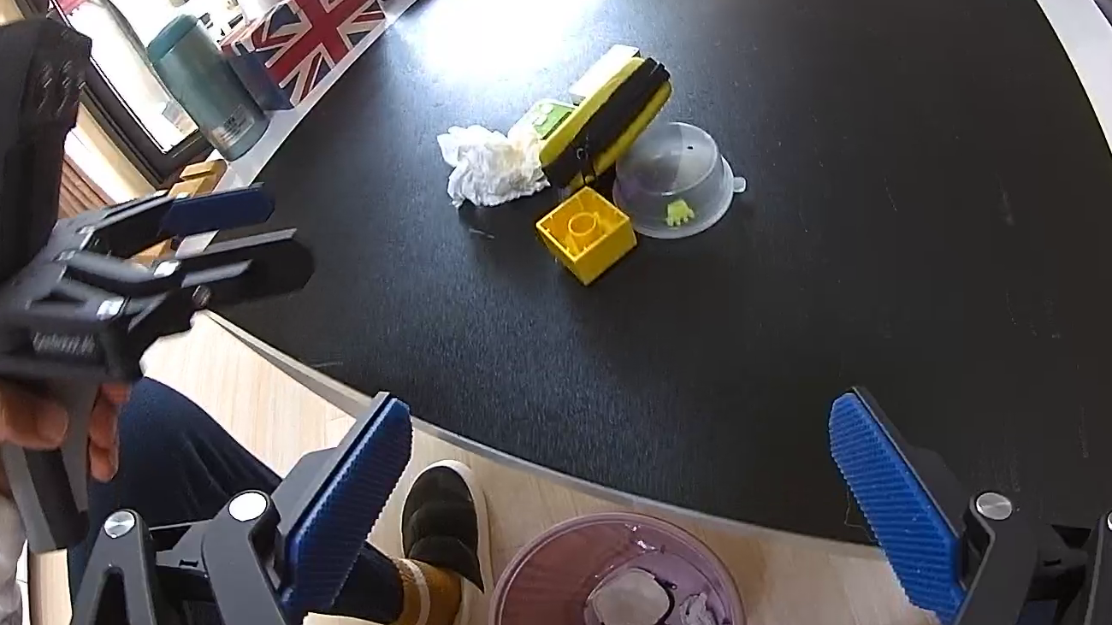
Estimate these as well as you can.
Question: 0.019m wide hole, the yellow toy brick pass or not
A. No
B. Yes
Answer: A

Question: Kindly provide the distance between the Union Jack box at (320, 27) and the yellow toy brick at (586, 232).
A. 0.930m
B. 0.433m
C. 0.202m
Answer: B

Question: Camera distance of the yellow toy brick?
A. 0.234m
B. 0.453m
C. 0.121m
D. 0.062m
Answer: A

